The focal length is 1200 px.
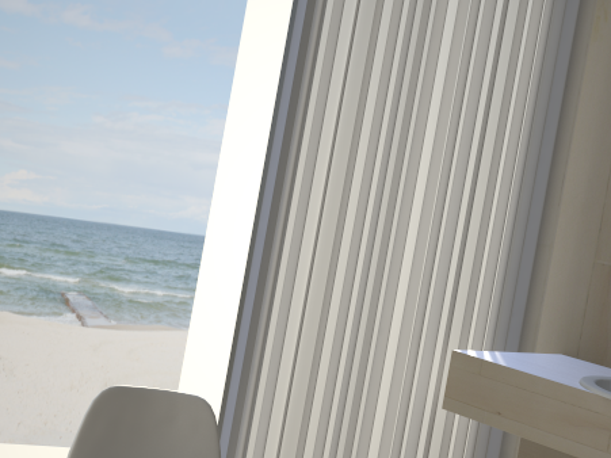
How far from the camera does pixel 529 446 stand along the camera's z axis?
12.4 ft

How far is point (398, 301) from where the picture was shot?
3483mm

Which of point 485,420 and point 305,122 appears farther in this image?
point 485,420

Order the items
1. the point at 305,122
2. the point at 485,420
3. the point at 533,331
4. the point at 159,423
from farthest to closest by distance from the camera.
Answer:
the point at 533,331 → the point at 485,420 → the point at 305,122 → the point at 159,423

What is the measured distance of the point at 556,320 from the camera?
3907 mm

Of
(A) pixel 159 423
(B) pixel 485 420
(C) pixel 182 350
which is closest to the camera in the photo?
(A) pixel 159 423

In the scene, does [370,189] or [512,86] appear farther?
[512,86]

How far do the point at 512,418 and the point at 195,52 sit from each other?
1079 centimetres

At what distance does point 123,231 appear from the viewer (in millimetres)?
13615

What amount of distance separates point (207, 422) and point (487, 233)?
1242 millimetres

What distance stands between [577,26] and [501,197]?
64 cm

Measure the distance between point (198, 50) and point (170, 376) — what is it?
3.75 m

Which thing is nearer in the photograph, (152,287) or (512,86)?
(512,86)

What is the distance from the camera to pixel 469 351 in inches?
140

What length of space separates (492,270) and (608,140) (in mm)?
589

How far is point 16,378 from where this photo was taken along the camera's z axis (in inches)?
526

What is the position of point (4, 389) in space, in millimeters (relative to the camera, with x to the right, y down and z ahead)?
(-3263, 1738, 13333)

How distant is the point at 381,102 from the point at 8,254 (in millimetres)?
10483

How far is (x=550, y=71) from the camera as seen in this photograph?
12.2 feet

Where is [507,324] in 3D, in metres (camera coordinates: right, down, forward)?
(0.64, 0.30, 3.77)

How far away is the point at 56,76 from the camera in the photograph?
13.1 meters

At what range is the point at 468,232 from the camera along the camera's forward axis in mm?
3598

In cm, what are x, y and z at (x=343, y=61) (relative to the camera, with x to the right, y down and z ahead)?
(10, -45, 319)
